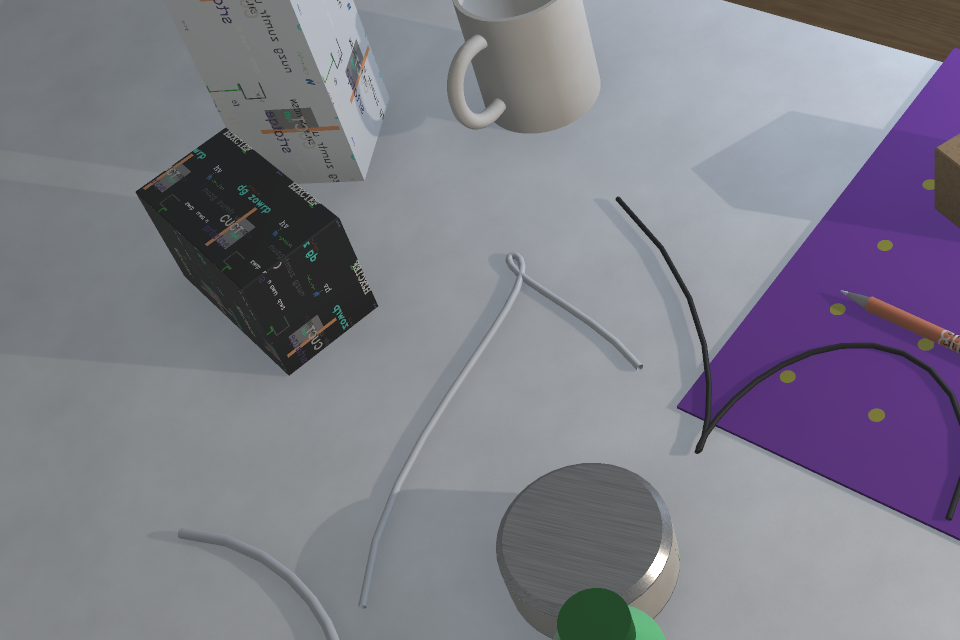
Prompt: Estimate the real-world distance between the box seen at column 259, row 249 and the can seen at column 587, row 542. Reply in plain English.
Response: It comes to 252 mm.

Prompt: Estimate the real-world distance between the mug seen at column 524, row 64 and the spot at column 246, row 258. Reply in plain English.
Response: It comes to 213 mm.

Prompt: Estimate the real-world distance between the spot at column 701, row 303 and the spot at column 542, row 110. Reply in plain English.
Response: It comes to 181 mm.

